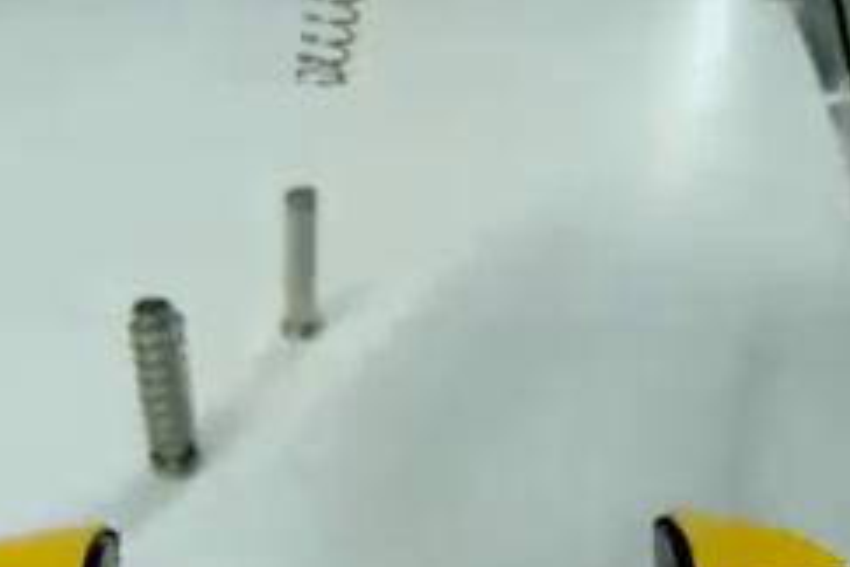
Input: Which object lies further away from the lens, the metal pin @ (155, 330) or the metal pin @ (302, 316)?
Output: the metal pin @ (302, 316)
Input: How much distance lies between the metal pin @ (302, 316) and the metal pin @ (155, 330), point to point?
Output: approx. 3.7 inches
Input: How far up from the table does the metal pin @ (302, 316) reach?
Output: approx. 2.2 inches
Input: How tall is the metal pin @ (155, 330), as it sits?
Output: approx. 2.2 inches
